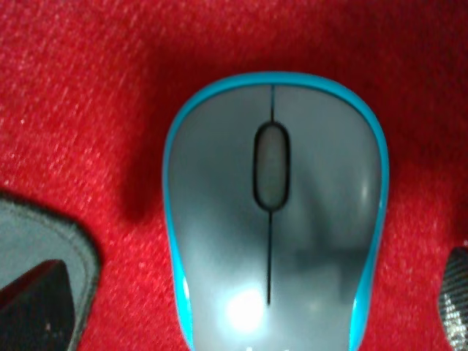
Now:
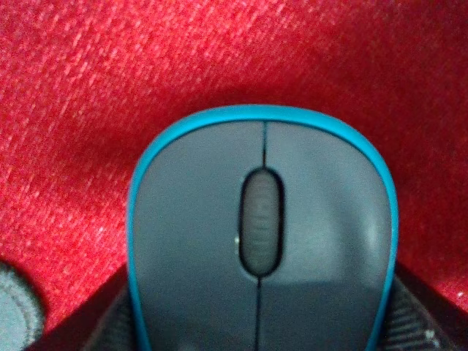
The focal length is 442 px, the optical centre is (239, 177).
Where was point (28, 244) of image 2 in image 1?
[89, 200]
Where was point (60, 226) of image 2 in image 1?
[117, 184]
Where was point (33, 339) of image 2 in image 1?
[90, 286]
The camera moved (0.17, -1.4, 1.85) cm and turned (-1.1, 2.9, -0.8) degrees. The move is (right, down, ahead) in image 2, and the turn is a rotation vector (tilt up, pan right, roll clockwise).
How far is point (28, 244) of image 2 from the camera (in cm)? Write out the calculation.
In image 1: (89, 200)
Lens distortion: small
Without the rotation = (89, 200) rotated by (1.1, -2.9, 0.8) degrees = (63, 190)
Shift in y = 190 − 244 = -54 px
Pixels from centre = 190 − 177 = 13 px
Depth = (focal length × move down − pixels from centre × move ahead) ÷ shift = (442 × (-1.4) − 13 × 1.85) ÷ (-54) = (-618.8 − 24.05) ÷ (-54) = -642.85 ÷ (-54) = 11.9 cm
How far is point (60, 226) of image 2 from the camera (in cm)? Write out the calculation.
In image 1: (117, 184)
Lens distortion: small
Without the rotation = (117, 184) rotated by (1.1, -2.9, 0.8) degrees = (93, 174)
Shift in y = 174 − 226 = -52 px
Pixels from centre = 174 − 177 = -3 px
Depth = (focal length × move down − pixels from centre × move ahead) ÷ shift = (442 × (-1.4) − (-3) × 1.85) ÷ (-52) = (-618.8 − (-5.55)) ÷ (-52) = -613.25 ÷ (-52) = 11.8 cm
